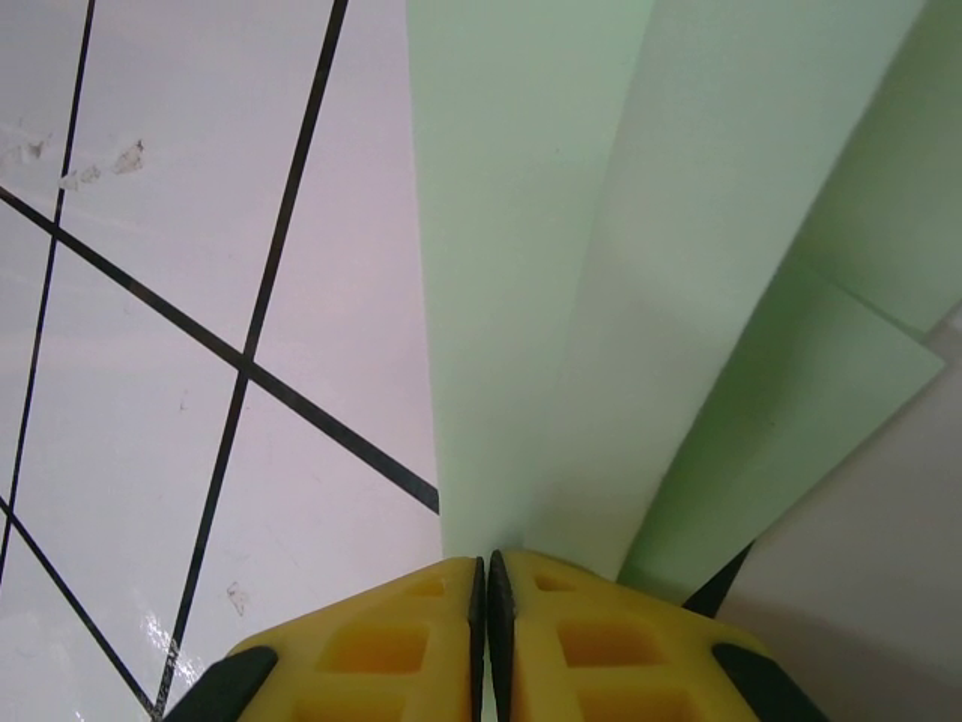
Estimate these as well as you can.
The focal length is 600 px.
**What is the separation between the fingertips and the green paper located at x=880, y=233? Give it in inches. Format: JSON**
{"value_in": 2.8}

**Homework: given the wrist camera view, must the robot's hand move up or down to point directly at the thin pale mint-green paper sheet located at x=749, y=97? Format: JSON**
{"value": "up"}

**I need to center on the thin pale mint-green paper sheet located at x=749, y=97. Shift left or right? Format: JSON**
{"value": "right"}

